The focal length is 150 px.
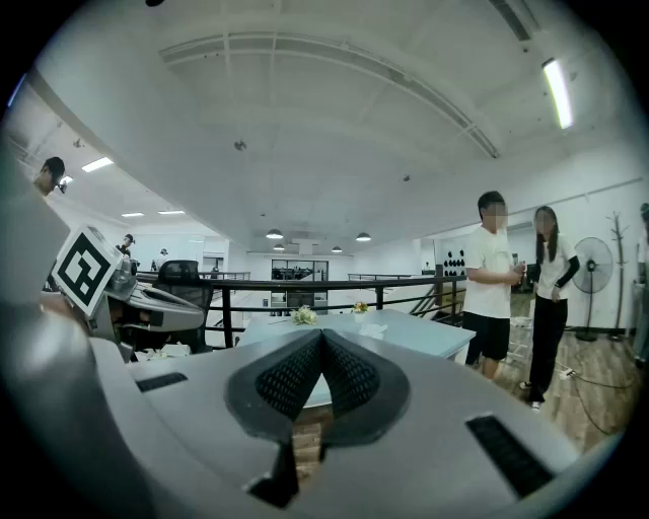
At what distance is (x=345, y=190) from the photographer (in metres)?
3.96

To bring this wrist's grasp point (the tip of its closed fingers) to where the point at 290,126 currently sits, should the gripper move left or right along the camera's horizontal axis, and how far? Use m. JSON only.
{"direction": "left", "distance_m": 0.577}

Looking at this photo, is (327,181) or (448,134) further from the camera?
(327,181)

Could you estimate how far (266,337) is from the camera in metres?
0.70

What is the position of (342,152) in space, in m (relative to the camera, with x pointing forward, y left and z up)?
(2.700, -0.326, 2.059)

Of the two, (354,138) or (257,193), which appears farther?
(257,193)

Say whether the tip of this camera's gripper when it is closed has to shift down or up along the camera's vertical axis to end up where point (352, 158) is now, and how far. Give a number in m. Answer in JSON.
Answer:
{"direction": "up", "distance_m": 2.083}

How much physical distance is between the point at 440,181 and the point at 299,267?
673.0 cm

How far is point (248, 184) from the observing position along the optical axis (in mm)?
3477

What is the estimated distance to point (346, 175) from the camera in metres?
3.40

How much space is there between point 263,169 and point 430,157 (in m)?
3.68

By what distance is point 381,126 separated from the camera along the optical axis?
204.8 cm

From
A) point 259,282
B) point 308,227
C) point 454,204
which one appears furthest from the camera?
point 308,227

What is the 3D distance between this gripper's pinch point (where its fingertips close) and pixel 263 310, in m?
1.24

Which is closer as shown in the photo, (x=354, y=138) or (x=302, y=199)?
(x=354, y=138)

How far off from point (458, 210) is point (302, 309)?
3.92 m

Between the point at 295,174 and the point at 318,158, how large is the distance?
0.72 m

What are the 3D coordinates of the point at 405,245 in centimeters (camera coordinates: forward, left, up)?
(489.2, -271.4, 34.4)

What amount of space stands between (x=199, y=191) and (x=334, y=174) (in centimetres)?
314.6

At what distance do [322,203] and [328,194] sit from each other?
1.719 feet

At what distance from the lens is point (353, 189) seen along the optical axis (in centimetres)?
391.8

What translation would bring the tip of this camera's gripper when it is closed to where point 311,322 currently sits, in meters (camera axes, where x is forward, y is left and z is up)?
(0.820, 0.083, -0.375)

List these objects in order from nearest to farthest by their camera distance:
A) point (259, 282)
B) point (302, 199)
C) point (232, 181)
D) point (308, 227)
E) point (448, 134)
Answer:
1. point (259, 282)
2. point (448, 134)
3. point (232, 181)
4. point (302, 199)
5. point (308, 227)

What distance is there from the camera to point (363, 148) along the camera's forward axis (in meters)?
2.58

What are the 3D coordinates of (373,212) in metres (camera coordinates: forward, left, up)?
(5.157, -1.687, 1.537)

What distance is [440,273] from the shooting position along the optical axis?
11.611ft

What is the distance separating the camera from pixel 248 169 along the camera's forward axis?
9.675ft
